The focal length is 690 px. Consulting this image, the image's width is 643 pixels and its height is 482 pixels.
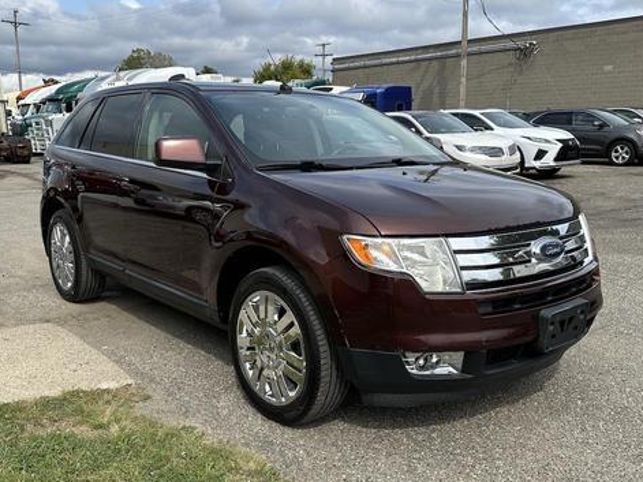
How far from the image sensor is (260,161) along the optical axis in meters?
3.79

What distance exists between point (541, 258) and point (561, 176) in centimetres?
1397

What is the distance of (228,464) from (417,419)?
1.05 metres

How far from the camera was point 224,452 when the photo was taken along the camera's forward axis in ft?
10.2

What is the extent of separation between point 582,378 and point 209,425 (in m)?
2.20

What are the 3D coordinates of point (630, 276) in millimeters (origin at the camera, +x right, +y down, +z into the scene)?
(2935, 338, 6518)

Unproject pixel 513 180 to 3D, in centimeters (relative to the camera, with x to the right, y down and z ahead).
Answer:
(108, -33, 386)

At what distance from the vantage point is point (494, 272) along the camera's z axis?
9.94 feet

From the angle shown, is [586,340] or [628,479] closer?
[628,479]

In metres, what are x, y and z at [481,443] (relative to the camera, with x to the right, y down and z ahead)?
(0.77, 0.98, 3.28)

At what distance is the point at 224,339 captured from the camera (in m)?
4.79

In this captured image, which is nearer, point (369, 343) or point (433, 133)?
point (369, 343)

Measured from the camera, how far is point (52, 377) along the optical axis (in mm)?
4029

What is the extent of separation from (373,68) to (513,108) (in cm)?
1141

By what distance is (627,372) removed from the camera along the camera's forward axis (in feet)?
13.6

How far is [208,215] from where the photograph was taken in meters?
3.87

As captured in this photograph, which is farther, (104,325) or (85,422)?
(104,325)

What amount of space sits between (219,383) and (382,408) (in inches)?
39.7

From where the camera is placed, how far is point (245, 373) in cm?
365

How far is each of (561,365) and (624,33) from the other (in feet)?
101

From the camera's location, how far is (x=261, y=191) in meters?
3.53

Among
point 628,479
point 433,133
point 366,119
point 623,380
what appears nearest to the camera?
point 628,479

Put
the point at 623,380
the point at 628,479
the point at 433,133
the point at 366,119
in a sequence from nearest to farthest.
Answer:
the point at 628,479 → the point at 623,380 → the point at 366,119 → the point at 433,133
